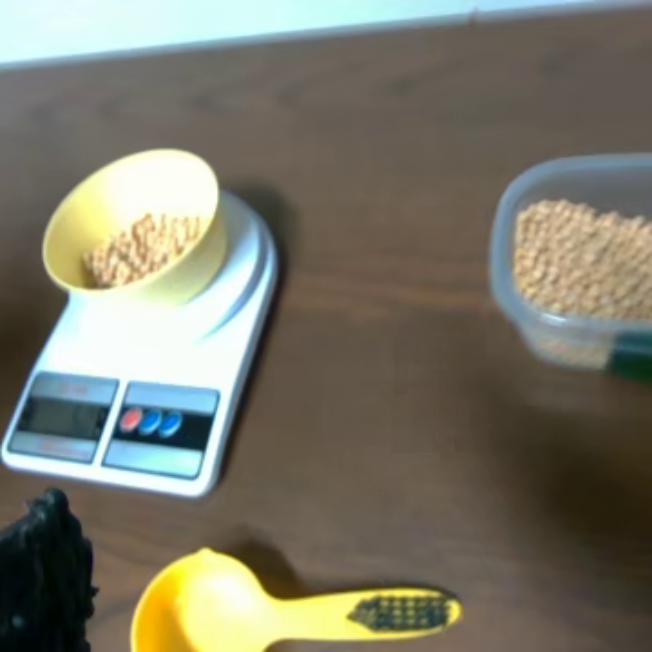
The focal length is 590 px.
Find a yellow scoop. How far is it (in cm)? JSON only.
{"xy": [207, 613], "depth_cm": 29.6}
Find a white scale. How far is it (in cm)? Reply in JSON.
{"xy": [127, 408], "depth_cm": 36.9}
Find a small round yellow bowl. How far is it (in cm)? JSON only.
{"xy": [158, 182], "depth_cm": 40.7}
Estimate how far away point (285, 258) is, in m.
0.439
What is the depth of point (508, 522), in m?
0.305
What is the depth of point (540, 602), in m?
0.282
